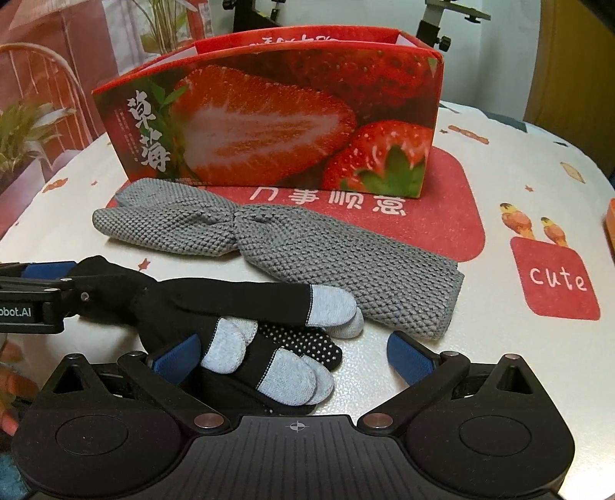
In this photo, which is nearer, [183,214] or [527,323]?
[527,323]

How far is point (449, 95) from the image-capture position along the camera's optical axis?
907 mm

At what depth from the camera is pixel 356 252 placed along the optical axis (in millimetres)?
164

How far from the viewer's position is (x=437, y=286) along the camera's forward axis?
0.142 meters

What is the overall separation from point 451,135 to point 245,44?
12.38 inches

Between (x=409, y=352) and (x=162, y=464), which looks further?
(x=409, y=352)

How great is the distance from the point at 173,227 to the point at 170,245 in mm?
15

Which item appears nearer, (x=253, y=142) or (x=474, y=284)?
(x=474, y=284)

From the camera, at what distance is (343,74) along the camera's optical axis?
157mm

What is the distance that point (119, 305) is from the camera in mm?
156

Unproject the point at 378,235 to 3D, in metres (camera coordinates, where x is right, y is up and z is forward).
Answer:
(0.055, 0.022, 0.181)

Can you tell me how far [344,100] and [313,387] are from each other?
0.595ft

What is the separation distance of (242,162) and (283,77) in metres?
0.088

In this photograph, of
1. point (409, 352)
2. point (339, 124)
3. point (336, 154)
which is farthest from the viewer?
point (336, 154)

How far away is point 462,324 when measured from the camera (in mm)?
154

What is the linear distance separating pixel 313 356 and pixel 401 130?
166mm

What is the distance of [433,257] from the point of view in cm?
16.1

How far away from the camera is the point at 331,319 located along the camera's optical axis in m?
0.147

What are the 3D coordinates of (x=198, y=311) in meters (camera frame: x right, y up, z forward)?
(-0.053, -0.023, 0.151)

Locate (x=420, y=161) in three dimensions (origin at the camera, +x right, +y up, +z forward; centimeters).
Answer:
(9.9, 8.4, 19.8)

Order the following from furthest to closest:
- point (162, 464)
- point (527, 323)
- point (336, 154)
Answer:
point (336, 154)
point (527, 323)
point (162, 464)

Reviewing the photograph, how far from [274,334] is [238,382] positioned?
1.26 inches

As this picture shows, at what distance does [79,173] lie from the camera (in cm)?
35.5
